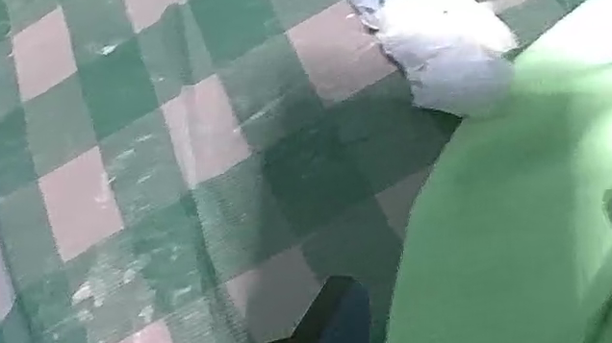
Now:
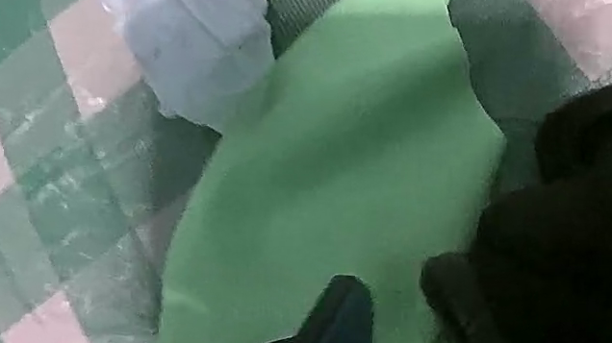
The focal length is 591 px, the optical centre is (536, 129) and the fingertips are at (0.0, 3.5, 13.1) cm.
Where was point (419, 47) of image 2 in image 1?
[609, 69]
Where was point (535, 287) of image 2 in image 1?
out of view
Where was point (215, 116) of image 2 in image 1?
[474, 106]
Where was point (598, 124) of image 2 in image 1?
out of view
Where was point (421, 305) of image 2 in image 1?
out of view
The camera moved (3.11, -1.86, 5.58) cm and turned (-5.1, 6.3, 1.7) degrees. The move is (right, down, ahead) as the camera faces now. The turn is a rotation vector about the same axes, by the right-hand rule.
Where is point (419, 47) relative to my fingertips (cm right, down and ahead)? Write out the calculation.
Same point in image 1: (609, 69)
Lens distortion: small
Without the rotation = (609, 69) rotated by (5.1, -6.3, -1.7) degrees = (542, 15)
Shift in x = 542 − 419 = 123 px
Pixels from centre = 542 − 536 = 6 px
Depth = (focal length × move right − pixels from centre × move ahead) ÷ shift = (591 × 3.11 − 6 × 5.58) ÷ 123 = (1838.01 − 33.48) ÷ 123 = 1804.53 ÷ 123 = 14.7 cm
Right of the camera = (x − centre x) × depth ÷ focal length = (419 − 536) × 14.7 ÷ 591 = -2.9 cm
Down from the camera = (y − centre y) × depth ÷ focal length = (47 − 129) × 14.7 ÷ 591 = -2.0 cm
From the fingertips = (right, down, depth) − fingertips = (-2.9, -2.0, 14.7) − (0.0, 3.5, 13.1) = (-2.9, -5.5, 1.6) cm
Between the fingers? no
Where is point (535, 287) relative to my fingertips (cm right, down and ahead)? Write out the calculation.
Same point in image 1: out of view, so can't triangulate
Estimated depth ≈ 9.8 cm
Right of the camera = (x − centre x) × depth ÷ focal length = (535 − 536) × 9.8 ÷ 591 = 0.0 cm
Down from the camera = (y − centre y) × depth ÷ focal length = (287 − 129) × 9.8 ÷ 591 = 2.6 cm
From the fingertips = (right, down, depth) − fingertips = (0.0, 2.6, 9.8) − (0.0, 3.5, 13.1) = (0.0, -0.9, -3.3) cm
Between the fingers? maybe
